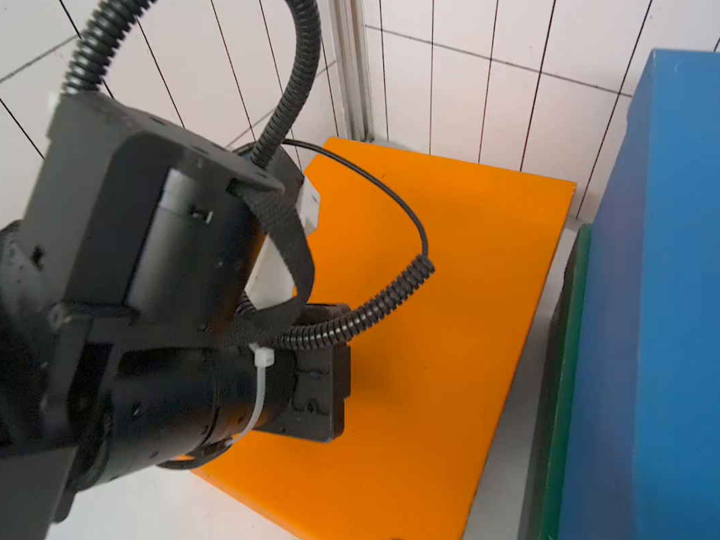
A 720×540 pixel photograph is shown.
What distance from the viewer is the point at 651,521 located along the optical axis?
13.9 cm

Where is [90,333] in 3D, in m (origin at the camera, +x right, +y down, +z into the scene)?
(-0.076, 0.017, 0.123)

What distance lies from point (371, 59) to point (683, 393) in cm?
57.6

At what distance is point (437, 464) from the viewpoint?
0.278m

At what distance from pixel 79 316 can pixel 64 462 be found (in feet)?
0.130

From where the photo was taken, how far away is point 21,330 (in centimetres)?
12.6

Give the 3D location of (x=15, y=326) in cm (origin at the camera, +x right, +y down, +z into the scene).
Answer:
(-10.1, 1.6, 12.8)

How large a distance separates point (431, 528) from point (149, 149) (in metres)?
0.237

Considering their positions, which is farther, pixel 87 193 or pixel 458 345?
pixel 458 345

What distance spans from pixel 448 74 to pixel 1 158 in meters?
0.469

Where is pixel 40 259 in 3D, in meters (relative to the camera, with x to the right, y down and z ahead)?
(-0.092, -0.003, 0.127)

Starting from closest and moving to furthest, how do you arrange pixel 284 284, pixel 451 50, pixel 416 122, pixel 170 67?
1. pixel 284 284
2. pixel 170 67
3. pixel 451 50
4. pixel 416 122

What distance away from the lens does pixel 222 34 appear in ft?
1.649

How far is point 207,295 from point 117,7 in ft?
0.254

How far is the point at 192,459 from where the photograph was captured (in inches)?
8.37

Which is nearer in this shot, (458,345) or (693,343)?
(693,343)

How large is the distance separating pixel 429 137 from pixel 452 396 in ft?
1.390

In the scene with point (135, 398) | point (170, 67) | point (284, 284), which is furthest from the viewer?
point (170, 67)

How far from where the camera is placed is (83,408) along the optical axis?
13.2 cm

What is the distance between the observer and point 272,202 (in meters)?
0.148

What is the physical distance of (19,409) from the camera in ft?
0.386

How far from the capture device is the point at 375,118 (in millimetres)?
696

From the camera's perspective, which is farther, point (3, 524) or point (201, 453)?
point (201, 453)
